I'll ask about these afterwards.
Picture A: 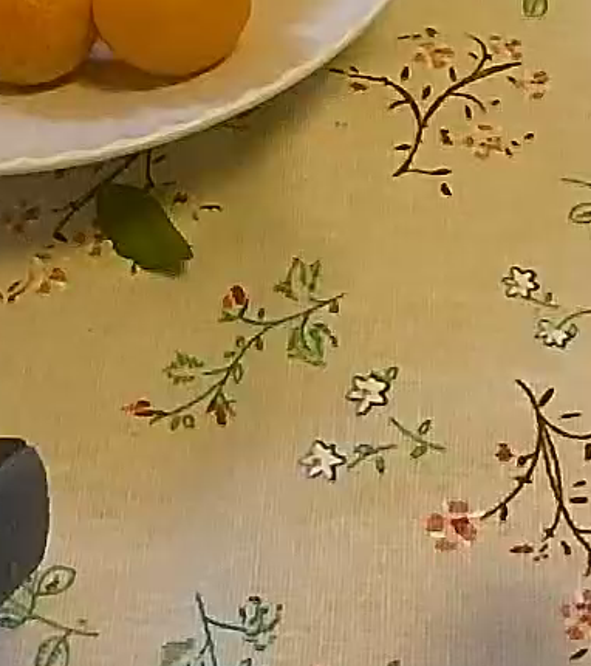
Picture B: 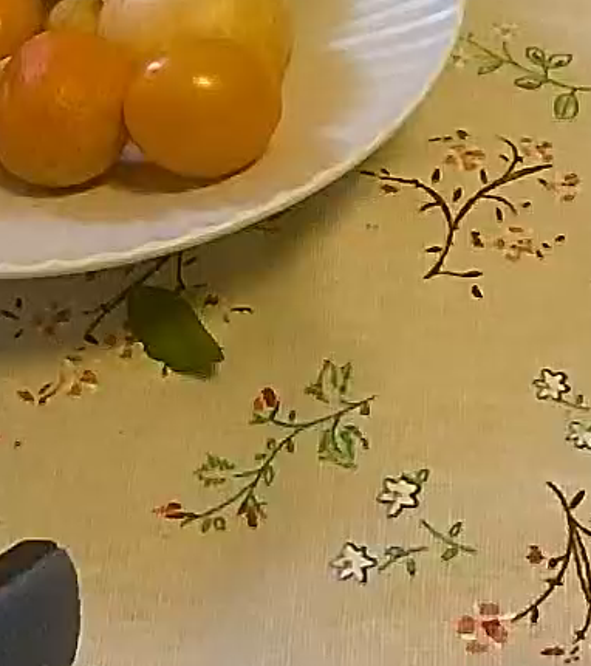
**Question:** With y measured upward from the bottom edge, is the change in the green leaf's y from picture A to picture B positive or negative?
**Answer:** Negative.

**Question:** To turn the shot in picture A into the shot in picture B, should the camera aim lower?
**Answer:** No.

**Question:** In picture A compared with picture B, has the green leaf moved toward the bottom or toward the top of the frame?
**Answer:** Toward the top.

